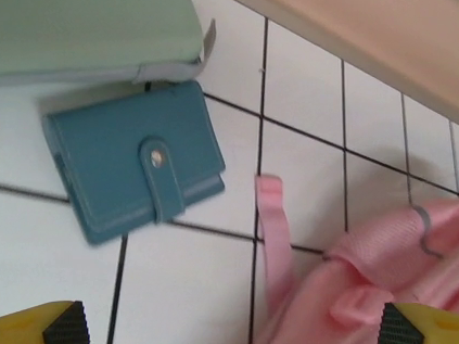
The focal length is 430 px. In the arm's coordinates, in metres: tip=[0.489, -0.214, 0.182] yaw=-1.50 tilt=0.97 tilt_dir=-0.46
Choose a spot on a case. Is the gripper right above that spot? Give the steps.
Case: at (35, 5)
Going straight down, the gripper lands at: (38, 317)
Offset right in the image ~ -0.034 m
Offset up in the image ~ 0.151 m
Image right, in the arm's axes = (cos(yaw), sin(yaw)) = (cos(-1.50), sin(-1.50)) = (0.071, -0.997)
Image up, in the arm's axes = (-sin(yaw), cos(yaw)) = (0.997, 0.071)
Move = offset right * image right + offset up * image up = -0.034 * (0.071, -0.997) + 0.151 * (0.997, 0.071) = (0.148, 0.045) m
New position = tip + move = (0.489, -0.214) + (0.148, 0.045) = (0.637, -0.169) m
Length of the move = sqrt(0.148**2 + 0.045**2) = 0.155 m
Lined up (within 0.02 m)? 0.155 >= 0.02, so no
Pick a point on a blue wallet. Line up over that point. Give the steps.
Blue wallet: at (135, 175)
Going straight down, the gripper lands at: (38, 317)
Offset right in the image ~ 0.040 m
Offset up in the image ~ 0.080 m
Image right, in the arm's axes = (cos(yaw), sin(yaw)) = (cos(-1.50), sin(-1.50)) = (0.071, -0.997)
Image up, in the arm's axes = (-sin(yaw), cos(yaw)) = (0.997, 0.071)
Move = offset right * image right + offset up * image up = 0.040 * (0.071, -0.997) + 0.080 * (0.997, 0.071) = (0.083, -0.034) m
New position = tip + move = (0.489, -0.214) + (0.083, -0.034) = (0.572, -0.248) m
Length of the move = sqrt(0.083**2 + (-0.034)**2) = 0.090 m
Already lined up (within 0.02 m)? 0.090 >= 0.02, so no
